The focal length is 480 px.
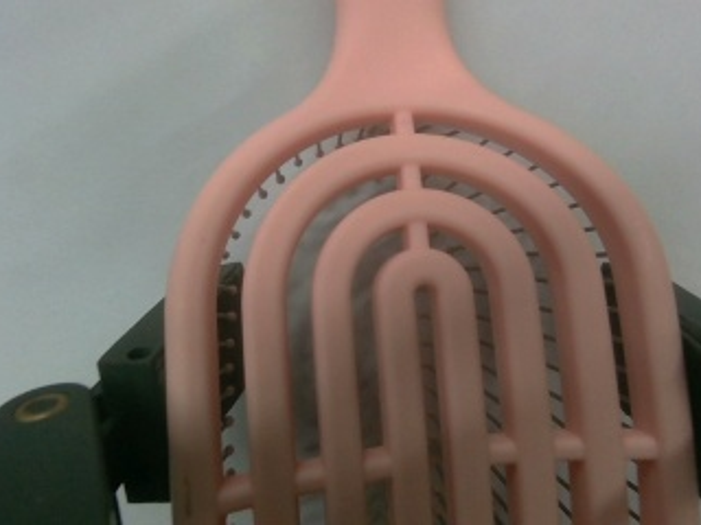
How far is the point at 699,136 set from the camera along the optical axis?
0.10 meters

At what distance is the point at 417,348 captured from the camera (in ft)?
0.20

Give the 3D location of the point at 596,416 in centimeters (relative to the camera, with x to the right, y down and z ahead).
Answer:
(3.3, 2.0, 6.1)

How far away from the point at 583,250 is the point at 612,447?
2.6 centimetres

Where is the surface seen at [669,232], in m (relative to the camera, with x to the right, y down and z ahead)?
(0.072, -0.007, 0.103)

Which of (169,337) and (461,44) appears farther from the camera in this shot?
(461,44)

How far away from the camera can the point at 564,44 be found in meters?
0.10

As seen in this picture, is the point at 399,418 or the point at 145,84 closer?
the point at 399,418

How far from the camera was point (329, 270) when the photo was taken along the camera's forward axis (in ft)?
0.21

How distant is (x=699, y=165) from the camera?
10.2cm

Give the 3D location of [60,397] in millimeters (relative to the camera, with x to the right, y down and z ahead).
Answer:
(-38, 17, 63)

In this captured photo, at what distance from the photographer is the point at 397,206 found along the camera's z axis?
0.07m

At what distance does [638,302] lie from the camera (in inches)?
2.50

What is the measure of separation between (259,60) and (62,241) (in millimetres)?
60

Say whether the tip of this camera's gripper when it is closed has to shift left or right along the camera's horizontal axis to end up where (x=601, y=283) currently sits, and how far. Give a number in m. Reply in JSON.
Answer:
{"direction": "right", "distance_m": 0.019}

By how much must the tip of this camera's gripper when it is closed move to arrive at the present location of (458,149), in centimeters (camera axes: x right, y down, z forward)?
(0.0, -2.4, -4.6)

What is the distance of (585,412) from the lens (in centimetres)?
6.1

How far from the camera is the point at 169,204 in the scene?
109 mm

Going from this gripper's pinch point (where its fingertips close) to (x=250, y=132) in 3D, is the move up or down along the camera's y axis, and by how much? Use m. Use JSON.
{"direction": "up", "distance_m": 0.037}

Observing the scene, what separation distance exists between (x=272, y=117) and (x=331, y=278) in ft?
0.19

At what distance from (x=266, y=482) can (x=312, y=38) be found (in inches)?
3.62

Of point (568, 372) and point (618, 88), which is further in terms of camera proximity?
point (618, 88)

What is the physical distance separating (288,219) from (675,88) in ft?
0.32

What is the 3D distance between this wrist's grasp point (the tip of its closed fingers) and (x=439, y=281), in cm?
4.9
